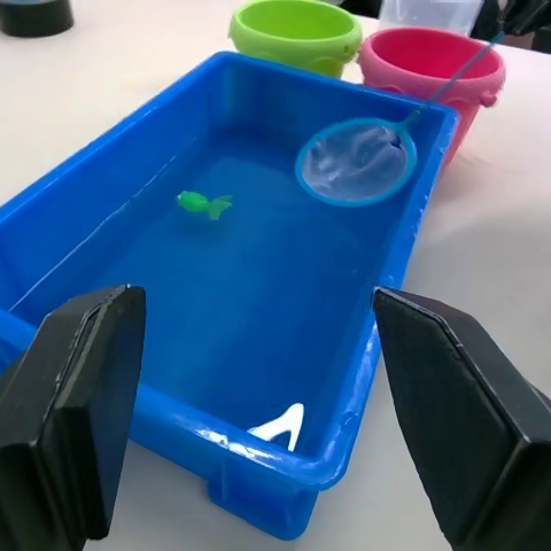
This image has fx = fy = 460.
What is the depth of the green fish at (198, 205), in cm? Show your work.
Physical size ≈ 3.3 cm
Edges: (178, 203), (226, 208)
Size in the image = √((226 − 178)² + (208 − 203)²) = 48 px
Distance = focal length × physical size ÷ size in the image = 460 × 3.3 ÷ 48 = 31.6 cm
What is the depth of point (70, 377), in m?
0.061
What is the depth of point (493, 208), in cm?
35.4
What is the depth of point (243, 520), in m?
0.181
